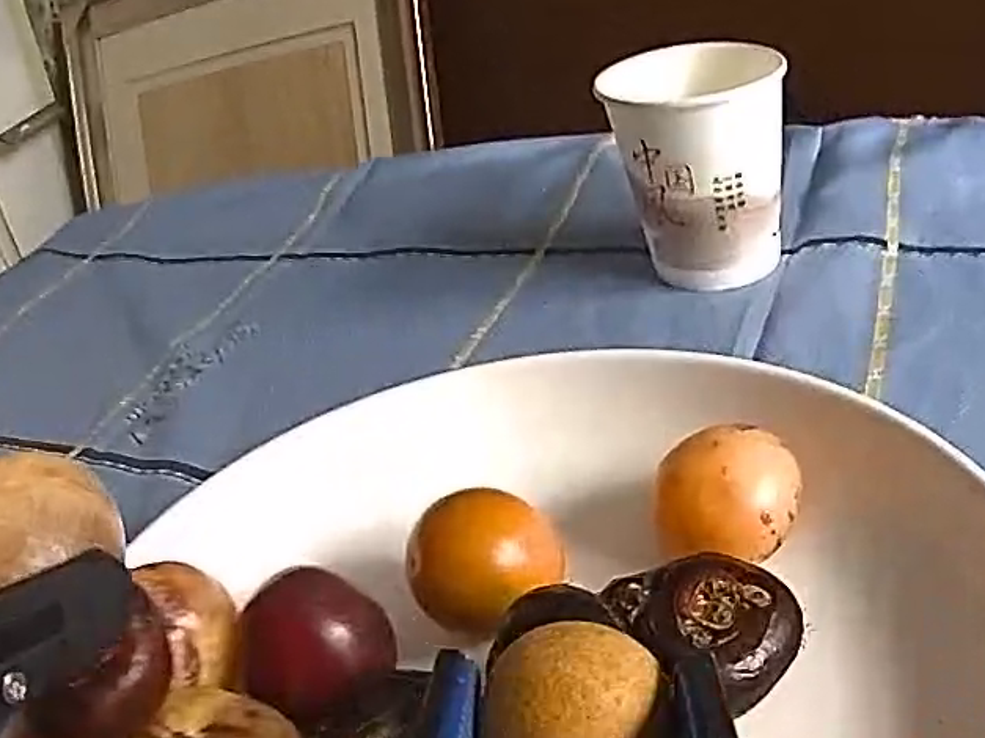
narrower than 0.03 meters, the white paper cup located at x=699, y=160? No.
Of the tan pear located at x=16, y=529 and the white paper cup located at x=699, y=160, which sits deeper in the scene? white paper cup
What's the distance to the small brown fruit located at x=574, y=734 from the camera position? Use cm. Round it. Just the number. 11
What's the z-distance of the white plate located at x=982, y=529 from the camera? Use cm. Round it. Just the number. 21
